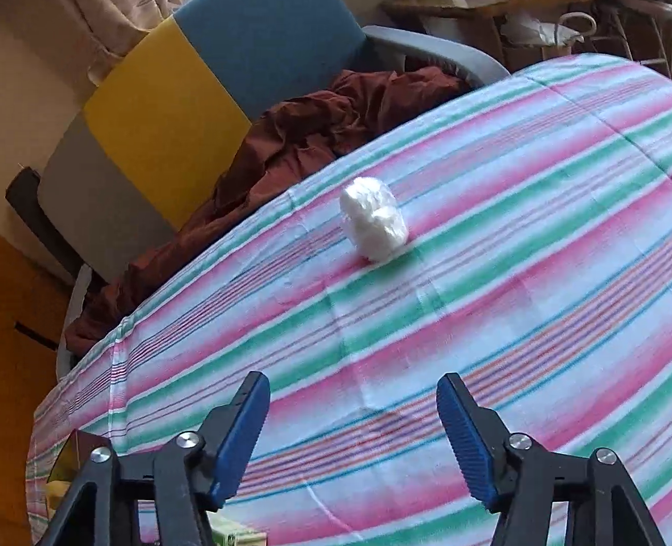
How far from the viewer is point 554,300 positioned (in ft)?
0.547

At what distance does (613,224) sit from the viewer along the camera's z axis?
16.5cm

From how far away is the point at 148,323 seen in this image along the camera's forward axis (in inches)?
14.37

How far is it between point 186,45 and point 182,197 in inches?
17.13

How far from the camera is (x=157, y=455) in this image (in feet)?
0.207

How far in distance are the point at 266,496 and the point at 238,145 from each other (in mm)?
797

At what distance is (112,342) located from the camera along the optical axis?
1.317 feet

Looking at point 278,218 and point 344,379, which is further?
point 278,218

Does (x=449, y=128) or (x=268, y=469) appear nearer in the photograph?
(x=268, y=469)

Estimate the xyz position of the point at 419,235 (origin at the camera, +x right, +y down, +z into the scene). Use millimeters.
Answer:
(65, -30, 243)

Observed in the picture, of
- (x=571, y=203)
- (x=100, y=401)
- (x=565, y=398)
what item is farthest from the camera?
(x=100, y=401)

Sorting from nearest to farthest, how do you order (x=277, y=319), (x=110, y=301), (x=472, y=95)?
(x=277, y=319) < (x=472, y=95) < (x=110, y=301)

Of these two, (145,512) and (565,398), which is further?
(145,512)

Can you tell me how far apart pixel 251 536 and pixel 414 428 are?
0.472ft

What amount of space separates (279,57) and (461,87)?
487 mm

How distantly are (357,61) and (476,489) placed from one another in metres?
0.869

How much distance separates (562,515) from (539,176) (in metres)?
0.247

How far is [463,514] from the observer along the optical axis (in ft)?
0.415

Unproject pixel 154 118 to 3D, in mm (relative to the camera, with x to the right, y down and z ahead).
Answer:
(-483, -415, 671)

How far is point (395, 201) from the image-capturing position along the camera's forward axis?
0.247 meters

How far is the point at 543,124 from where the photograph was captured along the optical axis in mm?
241

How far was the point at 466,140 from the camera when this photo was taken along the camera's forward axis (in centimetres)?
27.5

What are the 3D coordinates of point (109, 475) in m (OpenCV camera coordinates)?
(-0.059, 0.050, 0.053)
